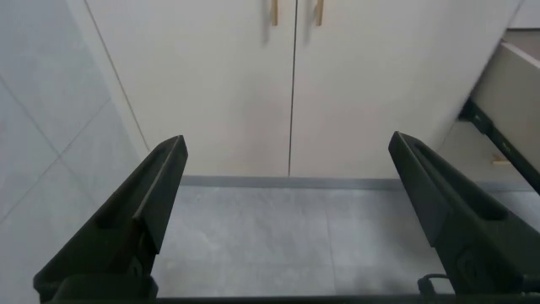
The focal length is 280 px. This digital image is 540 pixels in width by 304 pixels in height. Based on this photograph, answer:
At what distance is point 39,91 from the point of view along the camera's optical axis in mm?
474

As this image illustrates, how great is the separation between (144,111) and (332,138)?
0.51m

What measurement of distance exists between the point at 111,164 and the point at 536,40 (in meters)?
0.99

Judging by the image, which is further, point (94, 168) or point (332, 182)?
point (332, 182)

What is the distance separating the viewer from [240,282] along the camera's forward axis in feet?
2.52

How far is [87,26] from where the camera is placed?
1.851 ft

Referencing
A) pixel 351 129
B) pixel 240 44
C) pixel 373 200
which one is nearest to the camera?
pixel 240 44

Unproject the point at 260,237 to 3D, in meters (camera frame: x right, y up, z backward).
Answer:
(-0.027, -0.256, -0.864)

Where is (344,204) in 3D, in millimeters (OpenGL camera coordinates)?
(258, -167, -941)

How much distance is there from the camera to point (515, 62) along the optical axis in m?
0.53

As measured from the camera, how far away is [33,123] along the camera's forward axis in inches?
18.26

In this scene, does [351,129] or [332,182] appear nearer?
[351,129]

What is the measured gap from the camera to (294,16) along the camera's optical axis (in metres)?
0.54

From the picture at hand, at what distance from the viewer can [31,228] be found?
1.528 feet

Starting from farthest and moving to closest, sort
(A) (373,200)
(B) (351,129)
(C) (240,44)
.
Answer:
(A) (373,200)
(B) (351,129)
(C) (240,44)

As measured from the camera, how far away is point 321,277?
77.2 cm

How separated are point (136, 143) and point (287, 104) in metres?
0.45

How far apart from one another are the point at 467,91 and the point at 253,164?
1.910 feet

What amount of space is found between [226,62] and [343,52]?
0.843 feet

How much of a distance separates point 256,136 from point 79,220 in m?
0.45

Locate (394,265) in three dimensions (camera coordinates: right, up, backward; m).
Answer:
(0.364, -0.318, -0.793)

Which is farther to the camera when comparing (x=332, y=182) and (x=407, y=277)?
(x=332, y=182)

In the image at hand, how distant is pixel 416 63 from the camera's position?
23.68 inches
